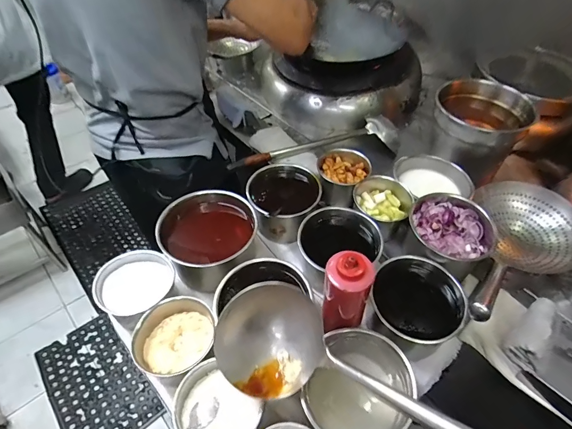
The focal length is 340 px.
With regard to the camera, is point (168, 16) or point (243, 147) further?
point (243, 147)

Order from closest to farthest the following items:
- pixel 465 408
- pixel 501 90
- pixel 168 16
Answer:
pixel 168 16 < pixel 465 408 < pixel 501 90

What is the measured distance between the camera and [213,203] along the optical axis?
2.164ft

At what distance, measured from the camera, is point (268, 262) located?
579mm

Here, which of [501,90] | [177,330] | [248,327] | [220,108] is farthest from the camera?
[220,108]

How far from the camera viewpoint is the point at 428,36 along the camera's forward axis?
1.475 meters

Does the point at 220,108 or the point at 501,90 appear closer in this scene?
the point at 501,90

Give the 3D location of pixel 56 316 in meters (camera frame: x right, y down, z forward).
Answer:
(-0.964, 0.434, 1.516)

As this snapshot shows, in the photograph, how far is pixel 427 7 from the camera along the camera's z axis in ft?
4.624

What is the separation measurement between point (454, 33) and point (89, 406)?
197.5 cm

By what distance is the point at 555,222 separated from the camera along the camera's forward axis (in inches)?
28.57

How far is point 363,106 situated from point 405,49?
247 millimetres

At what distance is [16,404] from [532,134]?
2069 mm

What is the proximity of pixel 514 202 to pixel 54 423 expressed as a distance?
64.24 inches

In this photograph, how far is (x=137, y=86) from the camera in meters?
0.691

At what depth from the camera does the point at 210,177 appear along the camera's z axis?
0.819 meters

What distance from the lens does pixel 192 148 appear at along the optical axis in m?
0.805

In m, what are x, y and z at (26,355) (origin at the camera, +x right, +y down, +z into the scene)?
(-1.013, 0.553, 1.415)

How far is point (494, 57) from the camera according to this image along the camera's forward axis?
3.623 ft

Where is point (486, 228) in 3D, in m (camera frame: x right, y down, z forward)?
(0.383, 0.027, 0.626)

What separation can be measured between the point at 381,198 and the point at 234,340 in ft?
1.476

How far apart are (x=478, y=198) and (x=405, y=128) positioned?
1.399 ft
